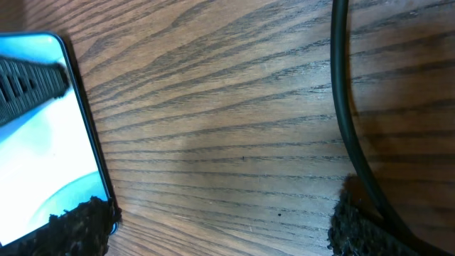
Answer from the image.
Query: After going 5.9 inches forward, am I still short of the phone at (x=43, y=156)? Yes or no?
Result: no
Query: Test item: indicate whether the phone at (x=43, y=156) is located left or right of the gripper.
Result: left
